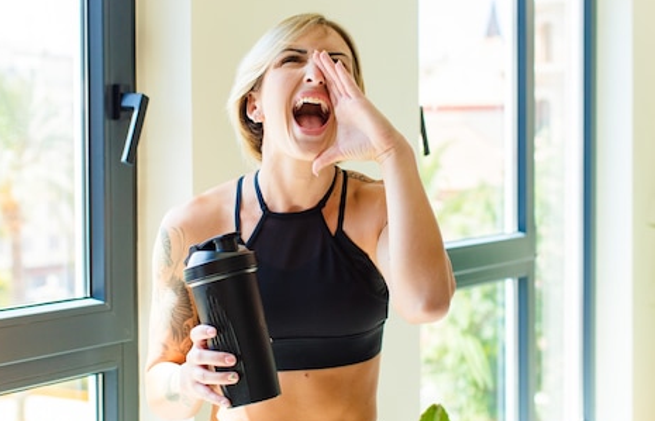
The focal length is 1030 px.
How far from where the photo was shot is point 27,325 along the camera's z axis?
184cm

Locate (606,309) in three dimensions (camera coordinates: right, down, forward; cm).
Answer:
(105, 37, 390)

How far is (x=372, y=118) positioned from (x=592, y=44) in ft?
8.57

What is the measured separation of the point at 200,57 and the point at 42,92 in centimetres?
31

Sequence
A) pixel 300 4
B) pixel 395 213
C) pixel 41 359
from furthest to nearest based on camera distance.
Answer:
pixel 300 4
pixel 41 359
pixel 395 213

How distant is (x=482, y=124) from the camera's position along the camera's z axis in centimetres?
335

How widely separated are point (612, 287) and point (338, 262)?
2.53 m

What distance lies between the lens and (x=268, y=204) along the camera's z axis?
1.64 m

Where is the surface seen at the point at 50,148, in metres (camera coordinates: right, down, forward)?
(-0.53, -0.12, 1.99)

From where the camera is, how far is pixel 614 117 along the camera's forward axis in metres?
3.87

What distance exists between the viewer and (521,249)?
3.42m

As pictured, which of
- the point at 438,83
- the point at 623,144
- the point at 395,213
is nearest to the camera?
the point at 395,213

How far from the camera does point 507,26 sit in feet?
11.3

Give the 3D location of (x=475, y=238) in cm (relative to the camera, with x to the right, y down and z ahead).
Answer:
(46, 9, 324)

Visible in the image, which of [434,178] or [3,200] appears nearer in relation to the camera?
[3,200]

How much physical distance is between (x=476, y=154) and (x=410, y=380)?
0.98 metres

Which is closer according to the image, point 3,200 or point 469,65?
point 3,200

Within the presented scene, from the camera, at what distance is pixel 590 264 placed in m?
3.91

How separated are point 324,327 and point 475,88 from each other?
1.89 meters

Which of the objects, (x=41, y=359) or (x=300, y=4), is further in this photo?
(x=300, y=4)

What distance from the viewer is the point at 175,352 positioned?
1.63m

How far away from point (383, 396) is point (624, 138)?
5.88ft

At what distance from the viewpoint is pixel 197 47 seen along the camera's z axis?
201 cm
